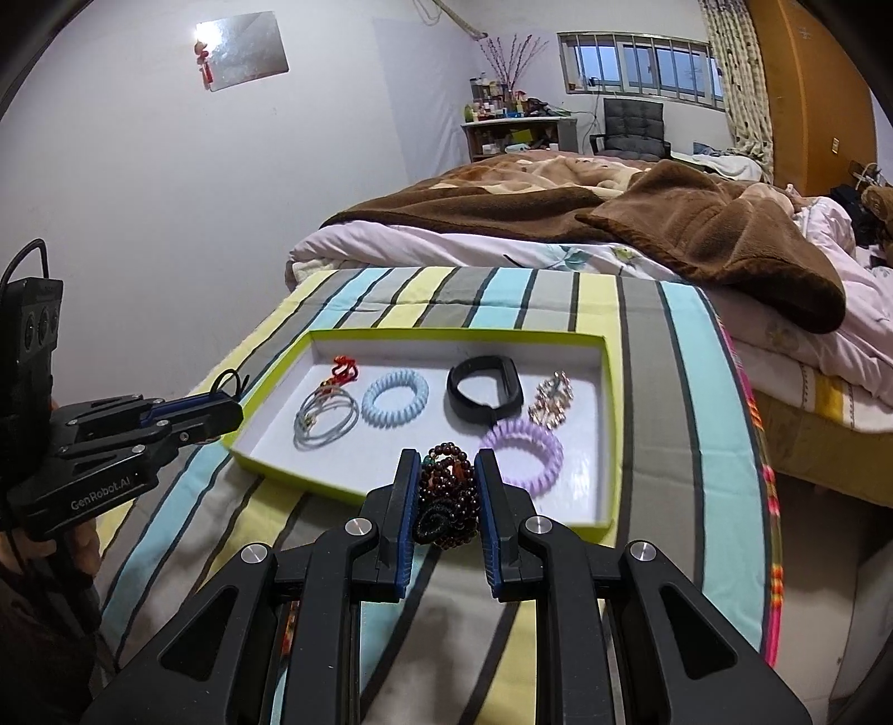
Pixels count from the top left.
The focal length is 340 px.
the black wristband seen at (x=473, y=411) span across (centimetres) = 5.1
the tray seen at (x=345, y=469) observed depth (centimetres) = 23.2
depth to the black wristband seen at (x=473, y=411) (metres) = 0.235
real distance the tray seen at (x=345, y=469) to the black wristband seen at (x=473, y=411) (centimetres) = 9.9
